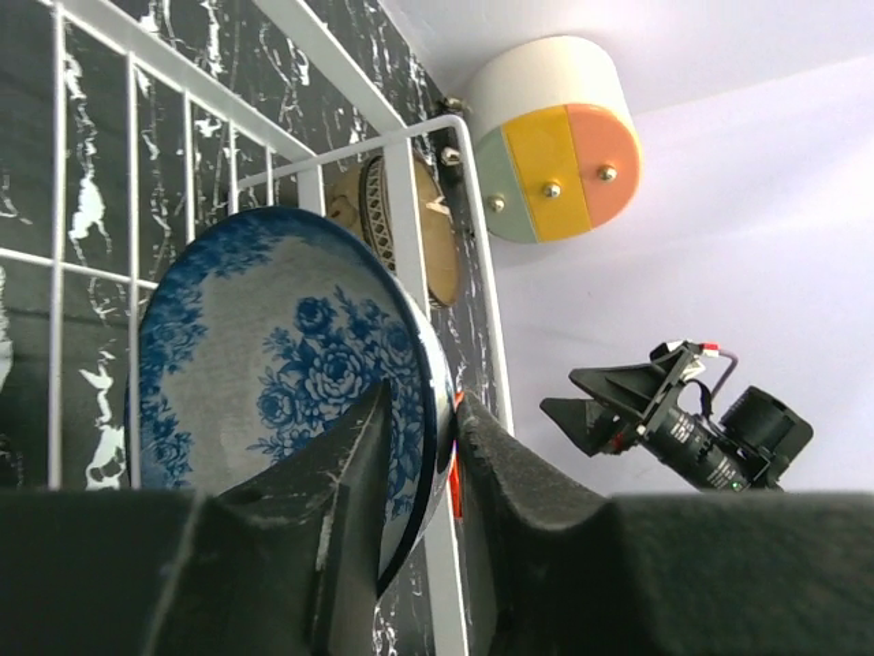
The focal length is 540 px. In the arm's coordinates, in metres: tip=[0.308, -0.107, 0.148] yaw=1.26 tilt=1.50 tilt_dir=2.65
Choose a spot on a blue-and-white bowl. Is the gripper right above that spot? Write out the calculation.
Blue-and-white bowl: pixel (273, 356)
Where the gripper would land: (184, 433)
Error right in the picture ≈ -0.001 m
Error up in the picture ≈ 0.022 m
Picture right, in the arm's axes = (cos(yaw), sin(yaw)) = (cos(1.26), sin(1.26)) = (0.306, 0.952)
Picture up, in the arm's axes = (-sin(yaw), cos(yaw)) = (-0.952, 0.306)
Move = error right · picture right + error up · picture up = -0.001 · (0.306, 0.952) + 0.022 · (-0.952, 0.306) = (-0.021, 0.006) m
Goal = tip + move = (0.308, -0.107) + (-0.021, 0.006) = (0.287, -0.101) m
Length of the move = √((-0.021)² + 0.006²) = 0.022 m
Lined up (within 0.02 m)? 0.022 ≥ 0.02, so no
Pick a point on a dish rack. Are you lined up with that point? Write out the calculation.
Dish rack: pixel (253, 171)
Where the gripper would land: (184, 433)
Error right in the picture ≈ 0.052 m
Error up in the picture ≈ 0.188 m
Picture right, in the arm's axes = (cos(yaw), sin(yaw)) = (cos(1.26), sin(1.26)) = (0.306, 0.952)
Picture up, in the arm's axes = (-sin(yaw), cos(yaw)) = (-0.952, 0.306)
Move = error right · picture right + error up · picture up = 0.052 · (0.306, 0.952) + 0.188 · (-0.952, 0.306) = (-0.163, 0.107) m
Goal = tip + move = (0.308, -0.107) + (-0.163, 0.107) = (0.145, 0.000) m
Length of the move = √((-0.163)² + 0.107²) = 0.195 m
Lined up (within 0.02 m)? 0.195 ≥ 0.02, so no
